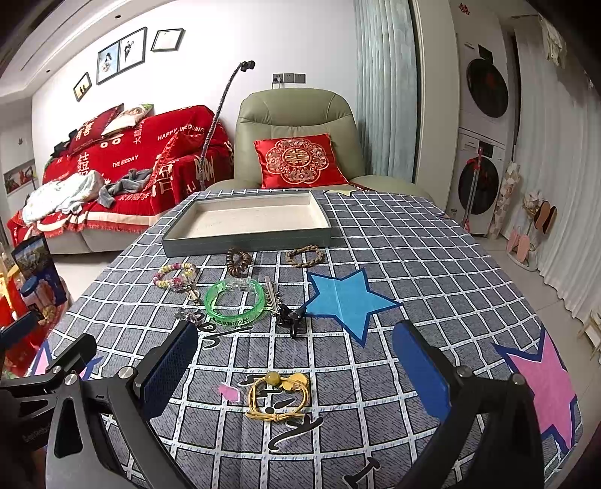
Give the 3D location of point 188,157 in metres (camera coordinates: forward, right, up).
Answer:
(1.053, -0.563, 0.526)

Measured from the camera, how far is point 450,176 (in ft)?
3.544

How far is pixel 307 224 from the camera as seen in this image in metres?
0.461

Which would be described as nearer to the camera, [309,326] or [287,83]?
[309,326]

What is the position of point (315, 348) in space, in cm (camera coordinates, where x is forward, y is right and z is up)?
(22.0, 2.2, -9.3)

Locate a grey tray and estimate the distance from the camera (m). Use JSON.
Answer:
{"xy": [243, 238], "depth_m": 0.361}

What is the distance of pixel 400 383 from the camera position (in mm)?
176

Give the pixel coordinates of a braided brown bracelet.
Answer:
(304, 256)

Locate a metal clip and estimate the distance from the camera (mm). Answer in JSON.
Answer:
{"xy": [270, 292], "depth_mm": 282}

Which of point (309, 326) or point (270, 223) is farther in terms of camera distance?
point (270, 223)

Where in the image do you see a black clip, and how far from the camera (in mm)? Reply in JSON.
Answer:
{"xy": [291, 319], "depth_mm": 242}

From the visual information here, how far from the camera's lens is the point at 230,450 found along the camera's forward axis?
12.9 cm

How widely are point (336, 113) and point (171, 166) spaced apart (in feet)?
3.326

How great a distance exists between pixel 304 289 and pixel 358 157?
1.228 metres

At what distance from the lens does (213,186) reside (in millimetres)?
933

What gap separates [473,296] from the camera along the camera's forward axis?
26.6 cm

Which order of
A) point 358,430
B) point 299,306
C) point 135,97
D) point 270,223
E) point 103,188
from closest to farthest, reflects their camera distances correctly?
point 358,430 < point 299,306 < point 270,223 < point 103,188 < point 135,97

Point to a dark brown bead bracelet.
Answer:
[239, 261]

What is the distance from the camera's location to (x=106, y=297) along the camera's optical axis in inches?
10.87

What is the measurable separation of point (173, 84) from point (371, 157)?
176.4 cm

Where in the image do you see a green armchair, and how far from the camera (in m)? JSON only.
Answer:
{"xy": [297, 125], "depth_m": 1.229}

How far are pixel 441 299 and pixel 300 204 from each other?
0.389 metres

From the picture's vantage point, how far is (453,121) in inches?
35.35
